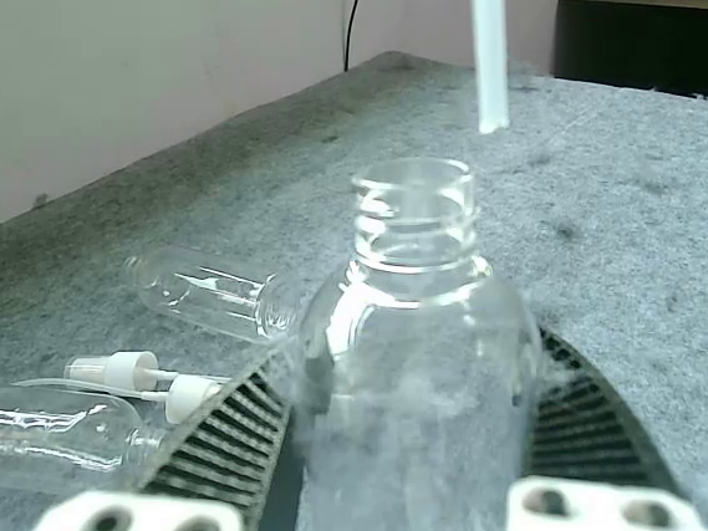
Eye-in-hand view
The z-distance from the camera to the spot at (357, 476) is 11 cm.
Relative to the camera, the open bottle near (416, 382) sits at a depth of 11 cm.
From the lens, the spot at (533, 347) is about 11 cm away.
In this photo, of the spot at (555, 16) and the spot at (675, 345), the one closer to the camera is the spot at (675, 345).
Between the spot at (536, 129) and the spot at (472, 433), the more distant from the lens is the spot at (536, 129).
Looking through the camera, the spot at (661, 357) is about 29 cm away.
